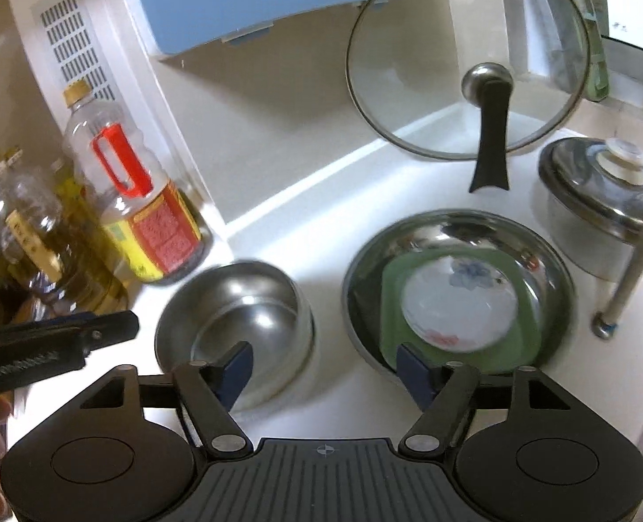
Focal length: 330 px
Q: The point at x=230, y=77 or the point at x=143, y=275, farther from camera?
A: point at x=143, y=275
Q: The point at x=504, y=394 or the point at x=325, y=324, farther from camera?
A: point at x=325, y=324
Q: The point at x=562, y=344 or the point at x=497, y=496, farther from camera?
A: point at x=562, y=344
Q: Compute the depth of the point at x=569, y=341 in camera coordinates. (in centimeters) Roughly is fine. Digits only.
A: 19
